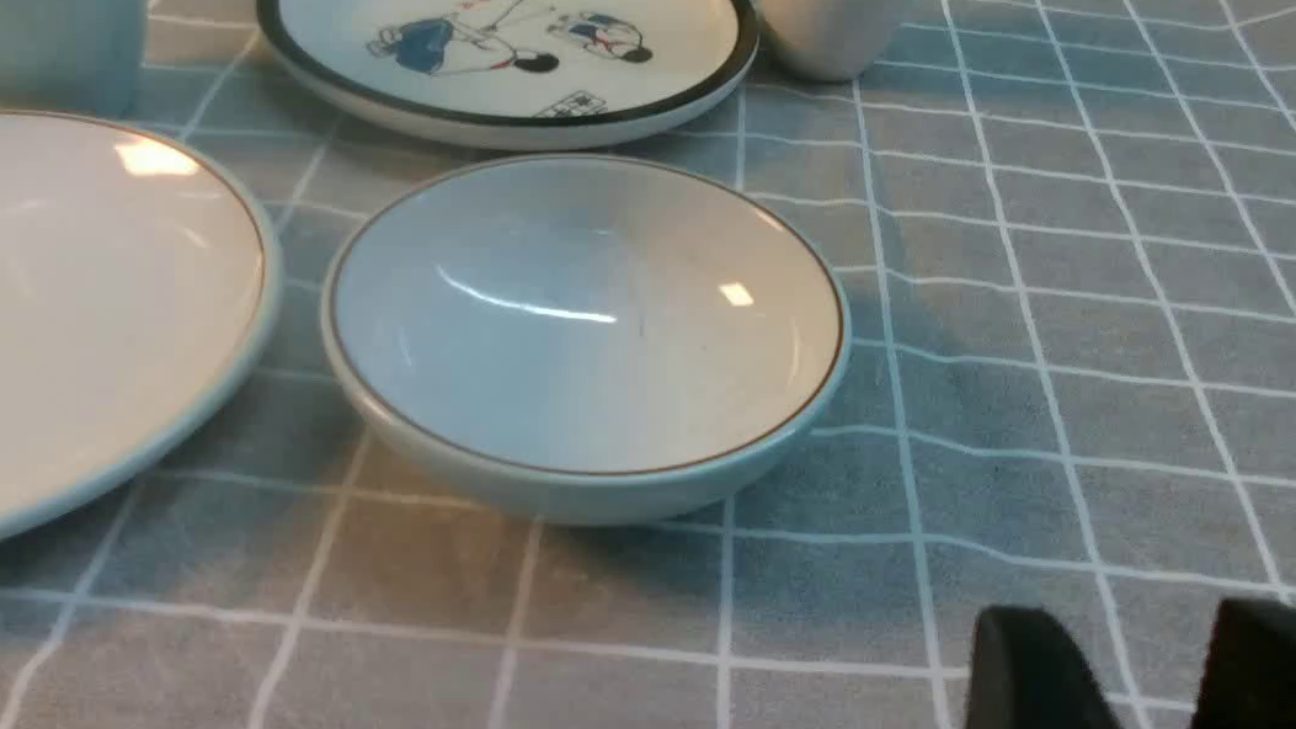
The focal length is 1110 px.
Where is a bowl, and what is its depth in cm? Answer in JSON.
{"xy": [585, 325], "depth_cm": 32.2}
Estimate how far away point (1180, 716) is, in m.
0.258
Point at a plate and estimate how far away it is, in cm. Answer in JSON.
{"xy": [53, 302], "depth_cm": 30.7}
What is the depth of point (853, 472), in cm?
30.4
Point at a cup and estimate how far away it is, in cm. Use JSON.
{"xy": [37, 14], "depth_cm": 35.4}
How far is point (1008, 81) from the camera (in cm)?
48.9
